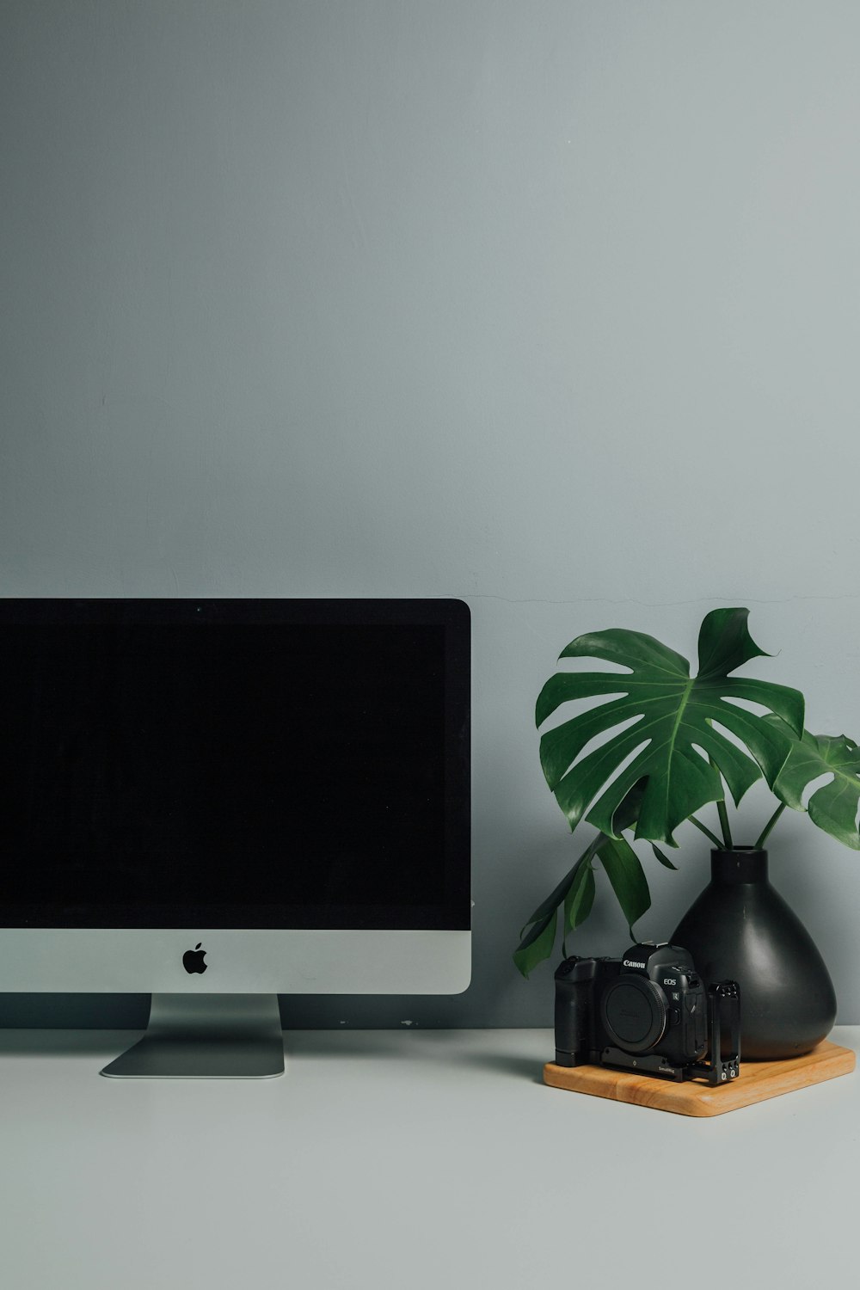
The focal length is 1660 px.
The scene depth at the imac stand near column 206, row 1040 is 1.51 m.
The surface at column 65, row 411 sits deeper in the scene than the black dslr camera near column 648, row 1016, by 0.31 m.
Seen from the camera, the black ceramic vase near column 759, row 957 lies at a depth of 1.43 m.
The scene depth at the monstera leaf near column 664, row 727 is 1.36 m.
From the viewpoint of this photo, the camera grip near column 573, row 1010 is 1.39 m away.
The range from the camera to the surface at column 415, row 162 is 1.68 m.
The distance separating the camera grip near column 573, row 1010 and the imac stand near column 206, row 1040 is roughly 0.35 m.
The z-distance from the camera to the surface at column 646, row 475 is 1.67 m.
